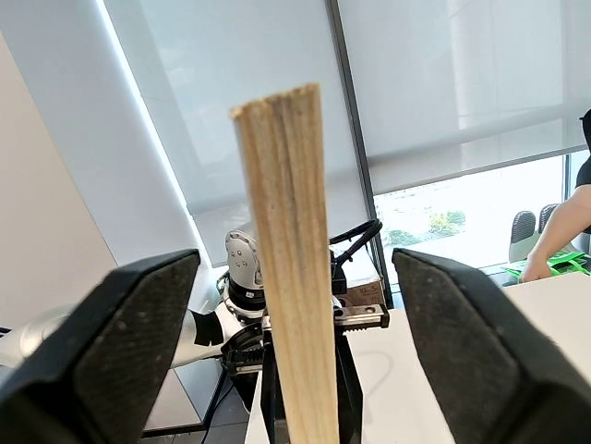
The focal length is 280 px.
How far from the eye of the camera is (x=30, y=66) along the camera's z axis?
842 millimetres

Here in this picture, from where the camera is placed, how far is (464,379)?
0.063 m

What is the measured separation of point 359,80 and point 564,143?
3.549 feet

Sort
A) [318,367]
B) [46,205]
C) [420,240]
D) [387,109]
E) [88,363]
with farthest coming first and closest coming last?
[420,240] > [387,109] > [46,205] > [318,367] > [88,363]

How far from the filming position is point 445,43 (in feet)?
4.025

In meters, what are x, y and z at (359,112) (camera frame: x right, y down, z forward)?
(0.305, -0.592, 1.324)

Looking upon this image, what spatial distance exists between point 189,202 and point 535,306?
1.423 metres

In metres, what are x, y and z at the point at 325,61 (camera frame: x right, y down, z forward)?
(0.135, -0.777, 1.239)

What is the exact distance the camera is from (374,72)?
1264 millimetres

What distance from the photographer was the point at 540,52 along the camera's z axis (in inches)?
48.71

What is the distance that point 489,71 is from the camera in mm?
1268

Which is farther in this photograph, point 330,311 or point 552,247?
point 552,247

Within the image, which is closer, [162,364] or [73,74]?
[162,364]

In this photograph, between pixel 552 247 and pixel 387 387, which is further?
pixel 552 247

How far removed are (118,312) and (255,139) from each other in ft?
0.157

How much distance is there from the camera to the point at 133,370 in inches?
2.54

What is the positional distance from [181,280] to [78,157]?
1.131 m

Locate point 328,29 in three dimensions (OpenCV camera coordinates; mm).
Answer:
(142, -889, 1197)

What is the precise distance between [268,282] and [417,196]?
160.6cm

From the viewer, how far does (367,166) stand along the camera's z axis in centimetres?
142.1

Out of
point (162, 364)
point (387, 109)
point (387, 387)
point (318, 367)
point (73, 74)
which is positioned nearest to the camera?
point (162, 364)

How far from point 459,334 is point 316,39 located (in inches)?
56.86

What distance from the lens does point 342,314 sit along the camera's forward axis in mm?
183
